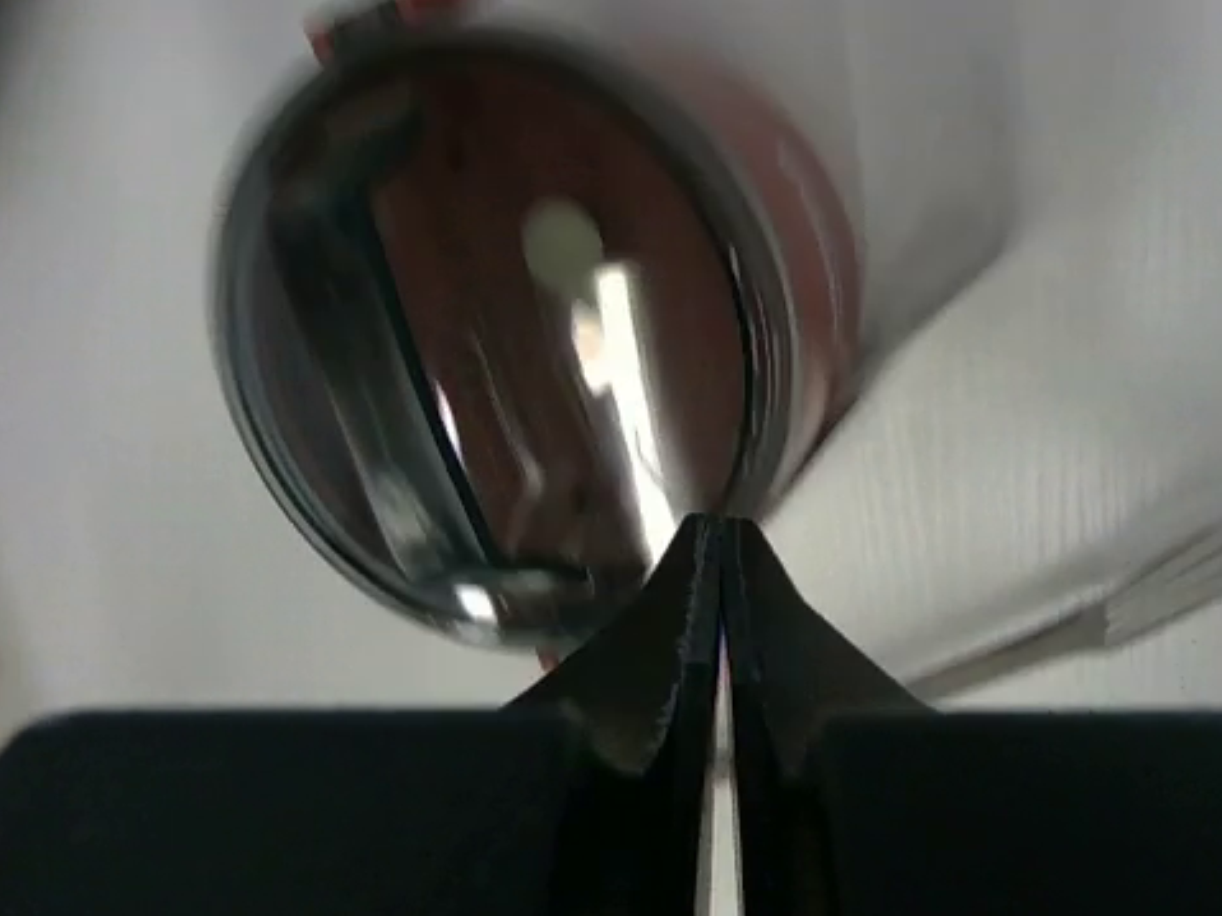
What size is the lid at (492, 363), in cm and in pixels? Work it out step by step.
True size ≈ 10.9 cm
Edges: (464, 40), (510, 569)
Apparent size = sqrt((510 - 464)^2 + (569 - 40)^2) = 531 px
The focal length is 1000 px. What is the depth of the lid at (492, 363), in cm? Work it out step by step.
Distance = focal length * true size / apparent size = 1000 * 10.9 / 531 = 20.5 cm
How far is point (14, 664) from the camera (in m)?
0.468
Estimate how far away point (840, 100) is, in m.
0.285
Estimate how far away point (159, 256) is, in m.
0.374
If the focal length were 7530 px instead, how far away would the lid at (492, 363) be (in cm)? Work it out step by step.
Distance = focal length * true size / apparent size = 7530 * 10.9 / 531 = 154.6 cm
